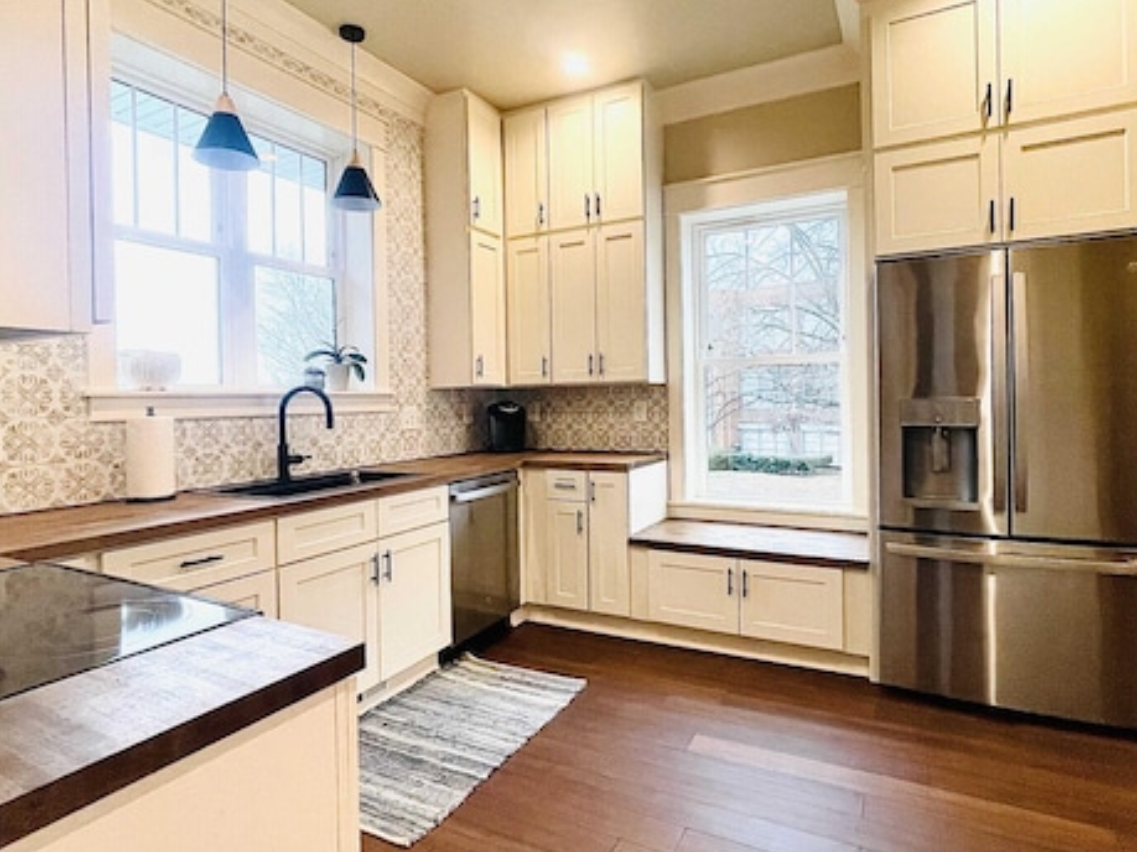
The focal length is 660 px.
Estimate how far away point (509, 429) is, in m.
3.973
